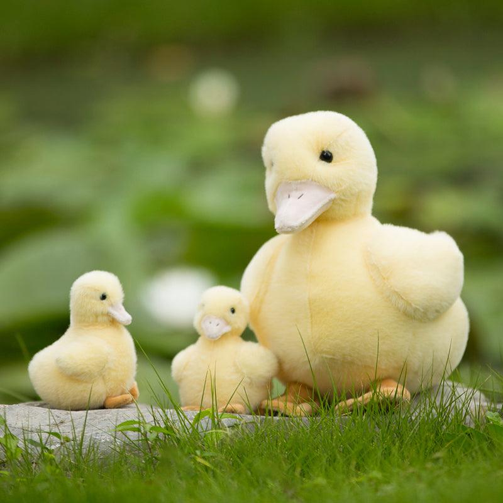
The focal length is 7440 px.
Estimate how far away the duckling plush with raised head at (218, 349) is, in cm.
669.1
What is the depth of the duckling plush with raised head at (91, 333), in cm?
668.6
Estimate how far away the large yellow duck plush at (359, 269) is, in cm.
667.5
